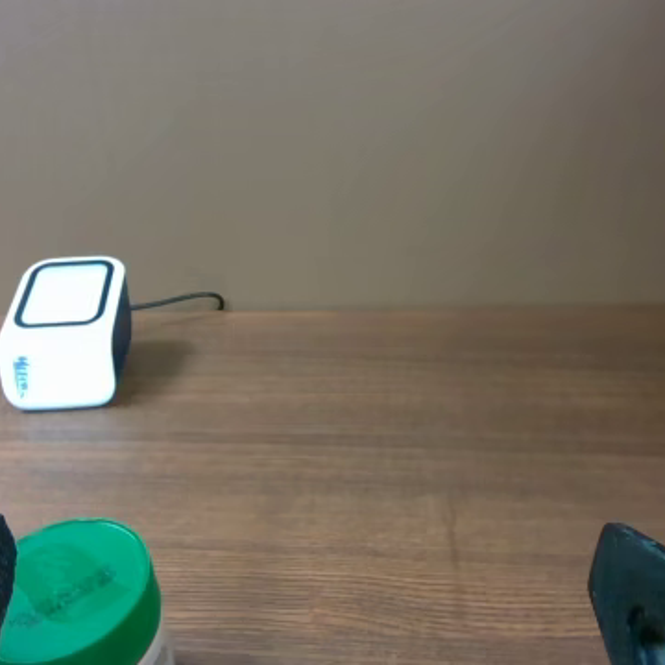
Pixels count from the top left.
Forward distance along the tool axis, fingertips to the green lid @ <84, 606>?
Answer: Roughly 74 mm.
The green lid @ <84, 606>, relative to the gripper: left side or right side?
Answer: Confirmed: left.
